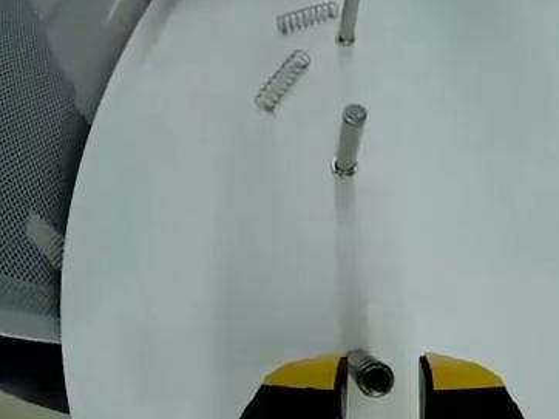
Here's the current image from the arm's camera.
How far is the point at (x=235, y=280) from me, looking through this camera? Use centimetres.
18.3 cm
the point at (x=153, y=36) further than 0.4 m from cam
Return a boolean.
false
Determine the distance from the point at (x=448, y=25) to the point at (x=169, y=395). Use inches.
14.4 in
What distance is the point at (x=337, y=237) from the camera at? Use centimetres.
18.6 cm
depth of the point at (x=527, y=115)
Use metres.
0.204 m
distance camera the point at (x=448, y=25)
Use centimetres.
24.4 cm
